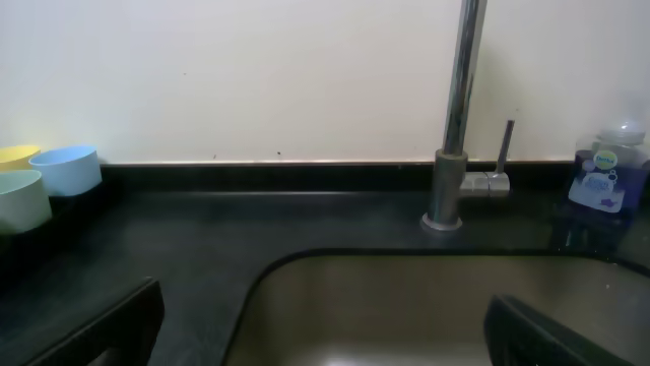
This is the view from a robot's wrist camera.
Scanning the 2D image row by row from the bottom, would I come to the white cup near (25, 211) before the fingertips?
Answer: No
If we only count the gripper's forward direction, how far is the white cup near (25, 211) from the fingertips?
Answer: Approx. 24.2 cm
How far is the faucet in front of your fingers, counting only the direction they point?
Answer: Approx. 28.9 cm
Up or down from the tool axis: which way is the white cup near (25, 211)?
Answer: Down
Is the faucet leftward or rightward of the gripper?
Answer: Right
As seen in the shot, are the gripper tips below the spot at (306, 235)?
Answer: Yes
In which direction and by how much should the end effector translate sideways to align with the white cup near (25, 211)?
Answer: 34.4 cm to the left
